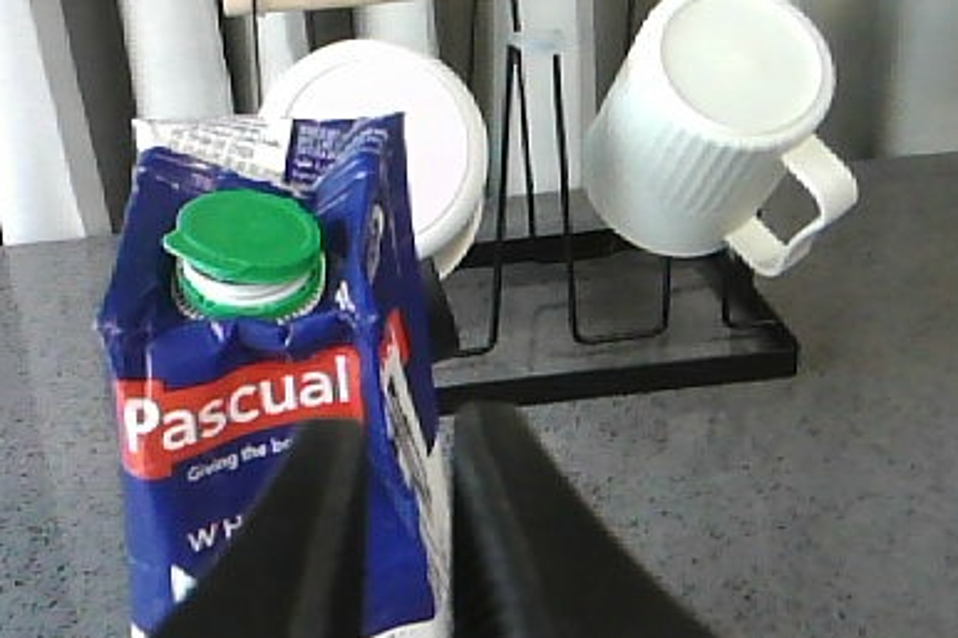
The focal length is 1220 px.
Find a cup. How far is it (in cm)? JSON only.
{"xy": [718, 100], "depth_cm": 44.6}
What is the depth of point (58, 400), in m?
0.538
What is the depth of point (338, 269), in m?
0.250
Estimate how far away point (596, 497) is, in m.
0.462
